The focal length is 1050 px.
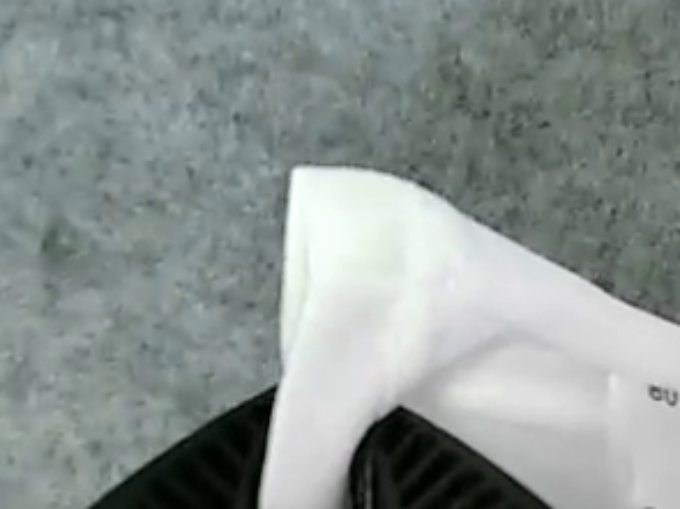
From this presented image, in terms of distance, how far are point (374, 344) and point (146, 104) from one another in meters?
0.045

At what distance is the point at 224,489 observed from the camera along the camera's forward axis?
0.370 feet

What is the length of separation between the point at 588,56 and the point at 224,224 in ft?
0.184

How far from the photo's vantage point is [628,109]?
5.80 inches

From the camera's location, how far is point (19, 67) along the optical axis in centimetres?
14.1

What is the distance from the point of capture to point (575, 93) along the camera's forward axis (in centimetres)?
14.6

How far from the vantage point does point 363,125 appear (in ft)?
0.478

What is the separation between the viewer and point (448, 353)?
0.140 metres

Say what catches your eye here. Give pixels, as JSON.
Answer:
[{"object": "white shirt", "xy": [577, 464]}]

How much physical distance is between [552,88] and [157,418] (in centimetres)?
7.3

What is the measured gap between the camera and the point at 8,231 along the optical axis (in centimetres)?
14.4

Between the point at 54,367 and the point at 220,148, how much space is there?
0.038m

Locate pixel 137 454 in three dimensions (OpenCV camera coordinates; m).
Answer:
(-0.029, 0.029, 0.151)

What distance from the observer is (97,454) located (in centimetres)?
15.1

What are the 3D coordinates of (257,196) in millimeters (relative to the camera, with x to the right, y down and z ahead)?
(-12, -8, 147)
